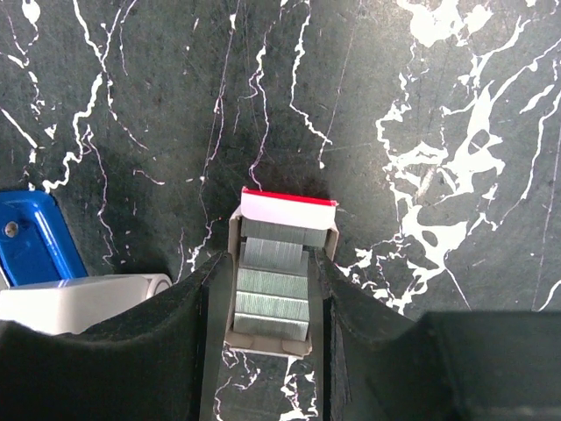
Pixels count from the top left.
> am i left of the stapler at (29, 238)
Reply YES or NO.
NO
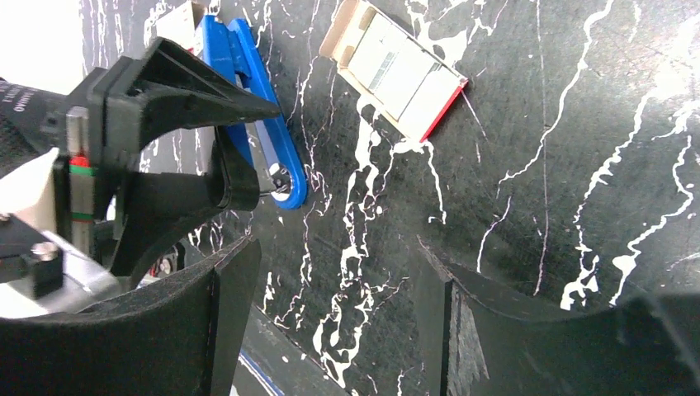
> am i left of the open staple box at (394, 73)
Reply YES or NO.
YES
